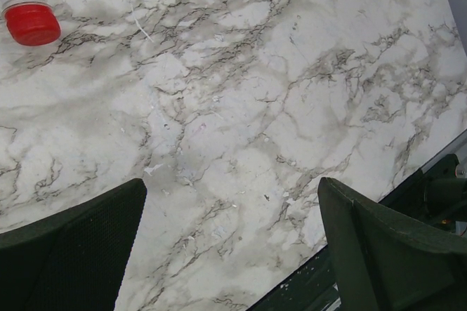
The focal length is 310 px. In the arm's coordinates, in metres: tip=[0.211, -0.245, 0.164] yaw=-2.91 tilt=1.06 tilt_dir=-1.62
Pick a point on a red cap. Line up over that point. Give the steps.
Red cap: at (33, 24)
Going straight down, the gripper lands at: (162, 184)
Offset right in the image ≈ -0.104 m
Offset up in the image ≈ 0.111 m
Image right, in the arm's axes = (cos(yaw), sin(yaw)) = (cos(-2.91), sin(-2.91)) = (-0.973, -0.230)
Image up, in the arm's axes = (-sin(yaw), cos(yaw)) = (0.230, -0.973)
Move = offset right × image right + offset up × image up = -0.104 × (-0.973, -0.230) + 0.111 × (0.230, -0.973) = (0.127, -0.084) m
Goal = tip + move = (0.211, -0.245) + (0.127, -0.084) = (0.338, -0.329) m
Distance to move = √(0.127² + (-0.084)²) = 0.152 m
Already lined up (within 0.02 m)? 0.152 ≥ 0.02, so no
